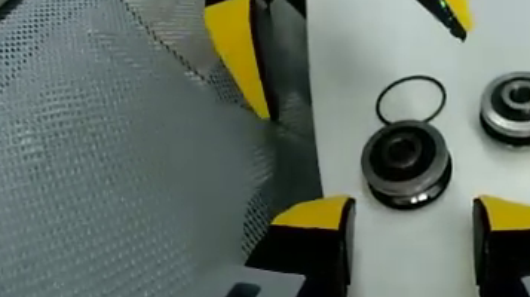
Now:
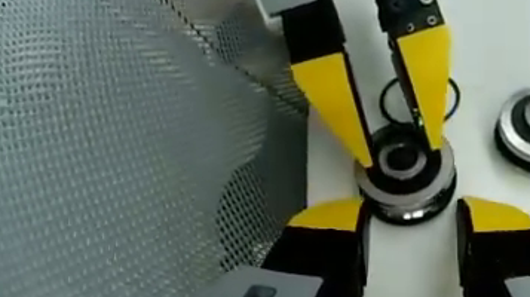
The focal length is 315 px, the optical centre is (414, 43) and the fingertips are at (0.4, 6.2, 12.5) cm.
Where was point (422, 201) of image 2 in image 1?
[423, 185]
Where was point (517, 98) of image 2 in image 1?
[495, 84]
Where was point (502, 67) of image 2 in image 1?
[479, 59]
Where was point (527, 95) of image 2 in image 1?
[504, 80]
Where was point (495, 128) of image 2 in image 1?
[479, 112]
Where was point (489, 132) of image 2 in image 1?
[474, 117]
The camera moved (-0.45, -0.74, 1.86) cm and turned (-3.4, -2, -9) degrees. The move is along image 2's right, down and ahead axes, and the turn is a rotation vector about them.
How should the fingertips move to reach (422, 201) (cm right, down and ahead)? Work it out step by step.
Match in image 1: (423, 185)
Lens distortion: too large to triangulate
Depth by eye ≈ 10.7 cm
Right of the camera ≈ 0.3 cm
Down from the camera ≈ 5.9 cm
Offset = (right, down, depth) − fingertips = (0.3, 5.9, 10.7) − (0.4, 6.2, 12.5) = (-0.1, -0.3, -1.8) cm
Is that point where the fingertips would close? yes
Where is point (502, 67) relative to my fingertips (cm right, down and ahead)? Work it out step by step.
Match in image 1: (479, 59)
Lens distortion: too large to triangulate
Depth by eye ≈ 18.4 cm
Right of the camera ≈ 5.3 cm
Down from the camera ≈ 1.5 cm
Offset = (right, down, depth) − fingertips = (5.3, 1.5, 18.4) − (0.4, 6.2, 12.5) = (4.9, -4.7, 5.9) cm
Is that point where the fingertips would close? no
